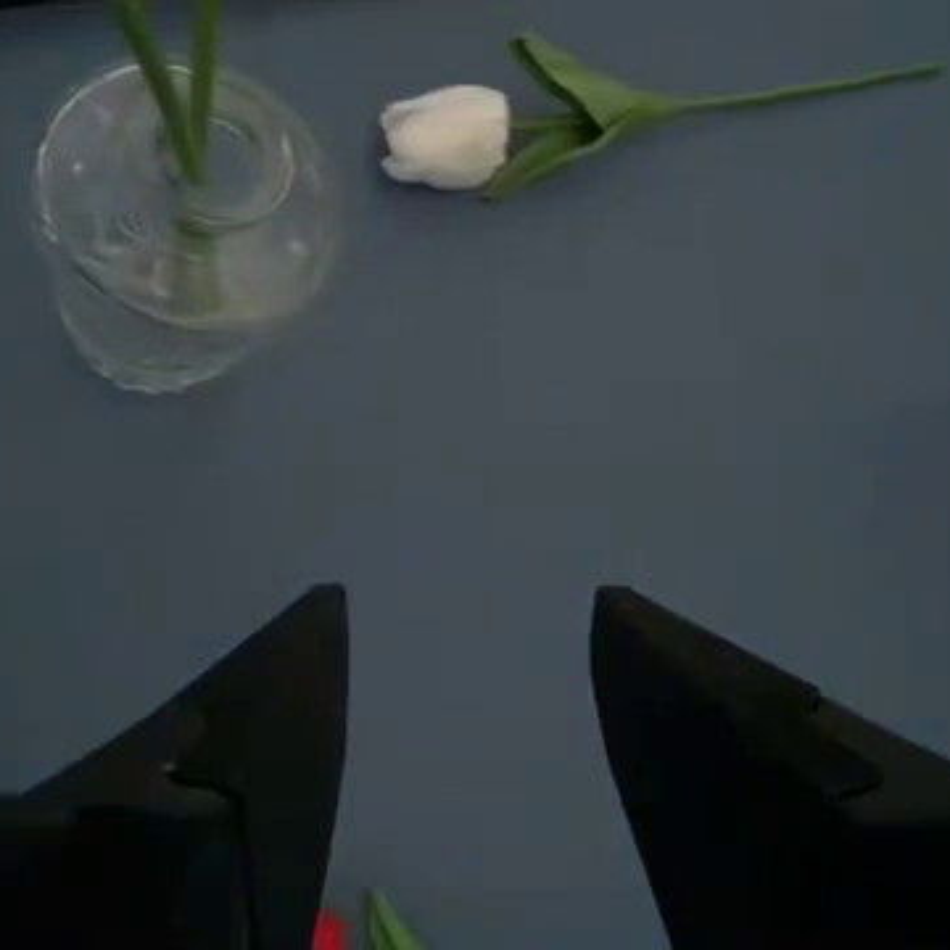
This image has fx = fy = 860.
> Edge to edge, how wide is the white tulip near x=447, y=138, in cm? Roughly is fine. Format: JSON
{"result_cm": 4}
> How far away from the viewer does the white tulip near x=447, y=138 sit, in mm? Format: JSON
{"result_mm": 287}
